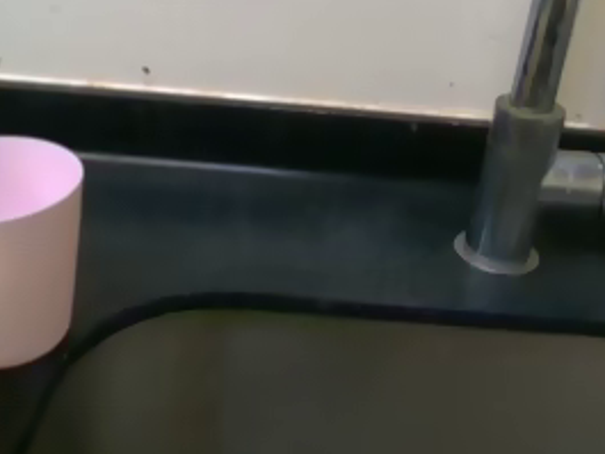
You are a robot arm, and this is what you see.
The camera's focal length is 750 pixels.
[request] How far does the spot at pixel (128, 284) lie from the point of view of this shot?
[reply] 374 millimetres
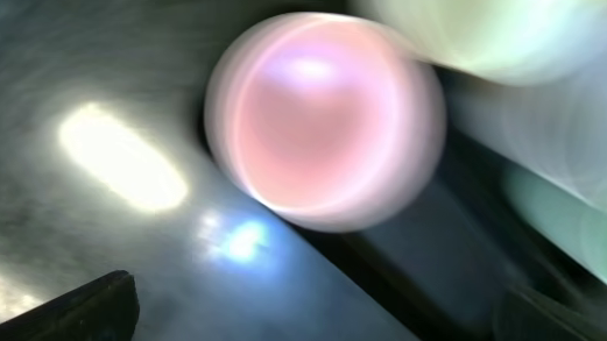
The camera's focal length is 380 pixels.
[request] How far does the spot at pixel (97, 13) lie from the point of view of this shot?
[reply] 203 millimetres
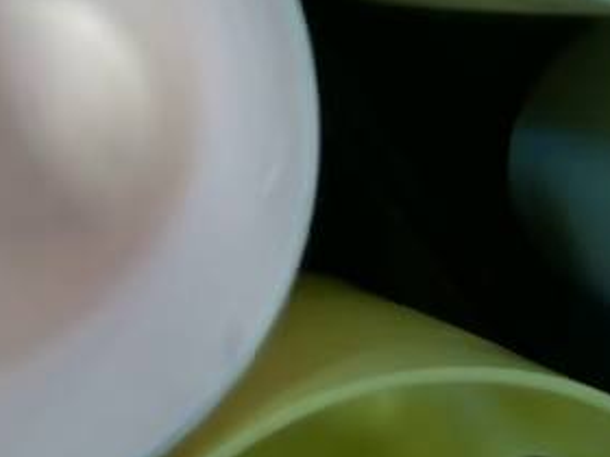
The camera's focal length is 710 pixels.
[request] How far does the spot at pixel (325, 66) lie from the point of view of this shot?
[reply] 156 millimetres
